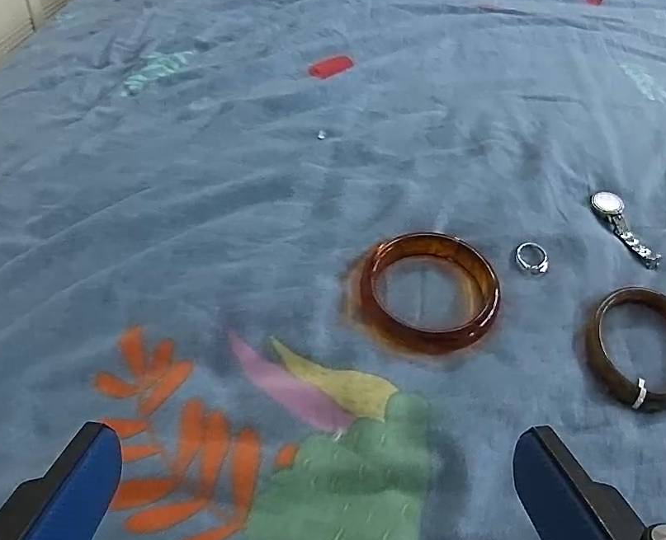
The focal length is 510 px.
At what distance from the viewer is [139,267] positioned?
0.953ft

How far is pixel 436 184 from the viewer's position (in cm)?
33.0

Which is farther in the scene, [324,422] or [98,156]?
[98,156]

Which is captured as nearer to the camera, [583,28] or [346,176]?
[346,176]

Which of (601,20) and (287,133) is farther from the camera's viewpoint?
(601,20)

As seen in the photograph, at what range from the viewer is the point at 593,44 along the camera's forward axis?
0.534m

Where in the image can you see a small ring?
(531, 259)

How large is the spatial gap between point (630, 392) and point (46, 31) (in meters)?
0.908

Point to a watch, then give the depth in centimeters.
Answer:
(625,228), 30.1 centimeters

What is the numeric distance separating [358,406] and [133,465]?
110 millimetres

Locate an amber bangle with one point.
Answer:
(431, 294)

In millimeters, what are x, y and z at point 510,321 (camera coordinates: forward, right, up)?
(259, 95, -27)

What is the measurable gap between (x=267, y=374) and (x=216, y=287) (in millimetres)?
63

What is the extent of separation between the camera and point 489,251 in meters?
0.291

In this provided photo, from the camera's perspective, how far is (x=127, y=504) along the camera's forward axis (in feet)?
0.655

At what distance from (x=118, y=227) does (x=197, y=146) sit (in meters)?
0.096

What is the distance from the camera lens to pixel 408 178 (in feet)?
1.101

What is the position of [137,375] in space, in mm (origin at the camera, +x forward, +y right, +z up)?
(246, -101, -54)

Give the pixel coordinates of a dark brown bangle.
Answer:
[645,349]

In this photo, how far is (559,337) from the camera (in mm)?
252

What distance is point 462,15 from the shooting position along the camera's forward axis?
22.44 inches
